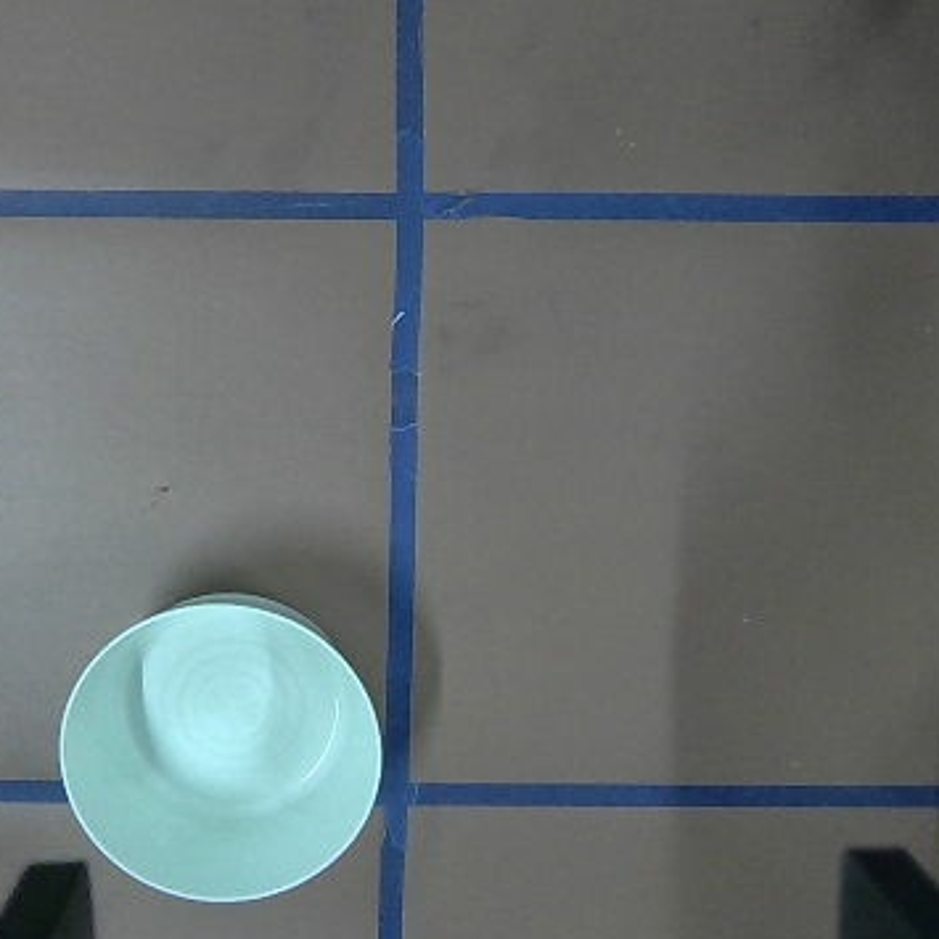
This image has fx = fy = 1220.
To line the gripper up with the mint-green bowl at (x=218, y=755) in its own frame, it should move 0.074m left and 0.102m down.
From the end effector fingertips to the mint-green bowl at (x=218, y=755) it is 0.354m.
